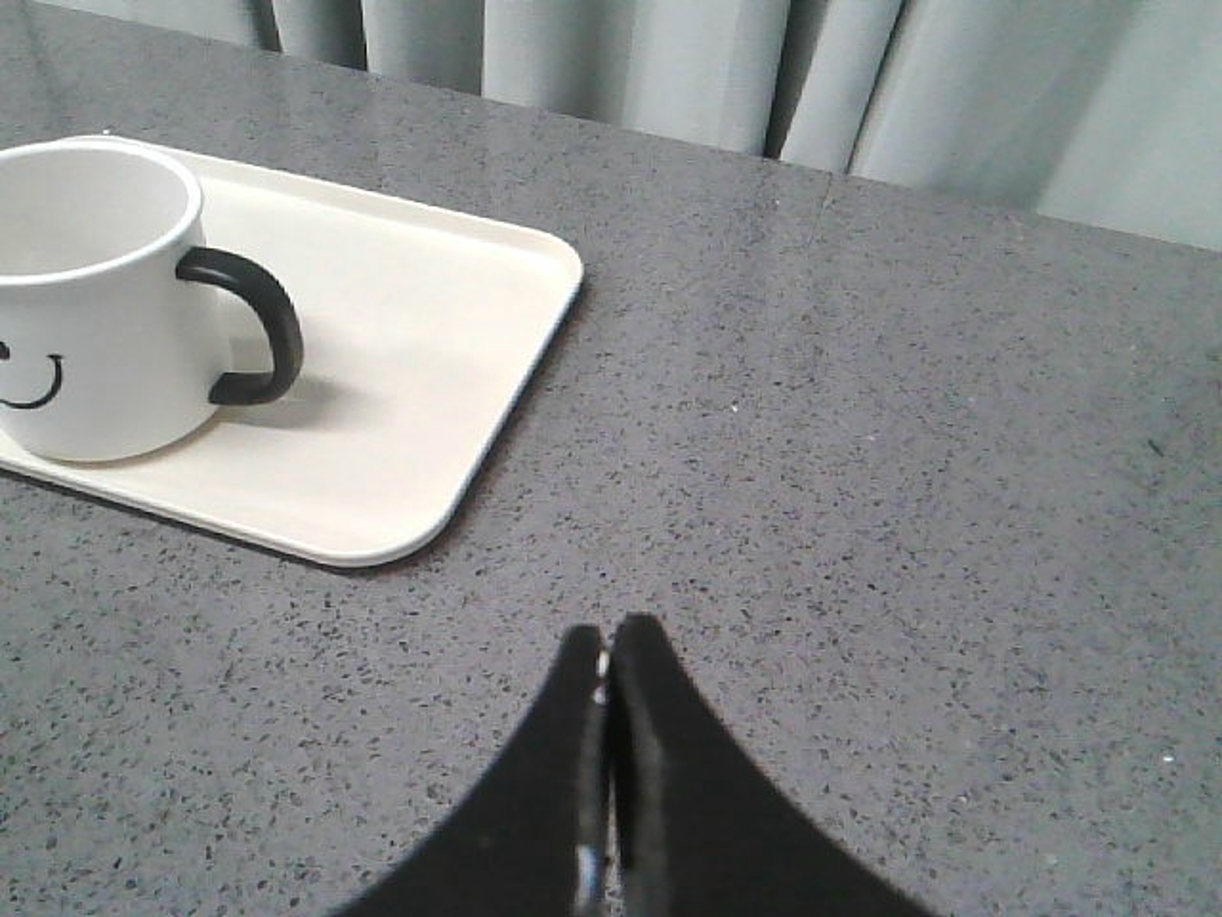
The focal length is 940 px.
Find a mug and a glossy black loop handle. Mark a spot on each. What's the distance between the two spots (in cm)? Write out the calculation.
Mug: pixel (117, 354), depth ≈ 31.9 cm
Glossy black loop handle: pixel (231, 272), depth ≈ 32.3 cm
Gap across the image ≈ 4.6 cm
Depth gap = 32.3 - 31.9 = 0.4 cm
Total distance = √(gap across the image² + depth gap²) = √(4.6² + 0.4²) = 4.6 cm
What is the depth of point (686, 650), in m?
0.315
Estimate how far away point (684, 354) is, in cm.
43.0
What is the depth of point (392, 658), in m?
0.304
